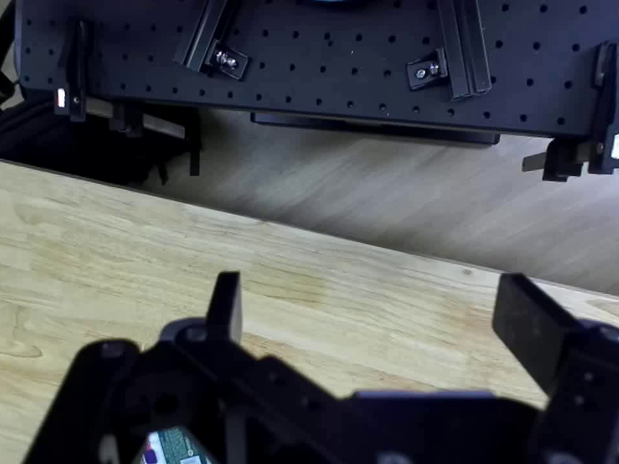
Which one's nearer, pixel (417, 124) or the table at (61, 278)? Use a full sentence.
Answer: Comparing pixel (417, 124) and the table at (61, 278), the smaller distance from the camera belongs to pixel (417, 124).
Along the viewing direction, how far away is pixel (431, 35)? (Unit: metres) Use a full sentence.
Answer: The depth of pixel (431, 35) is 0.427 m.
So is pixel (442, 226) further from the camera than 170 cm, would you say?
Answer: No
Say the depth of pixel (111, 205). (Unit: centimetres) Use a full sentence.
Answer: From where the picture was taken, pixel (111, 205) is about 58.7 cm away.
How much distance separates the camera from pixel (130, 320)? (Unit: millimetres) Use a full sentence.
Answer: Along the camera's viewing axis, pixel (130, 320) is 598 mm out.
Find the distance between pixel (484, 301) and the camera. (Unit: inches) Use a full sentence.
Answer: Looking through the camera, pixel (484, 301) is about 20.3 in away.
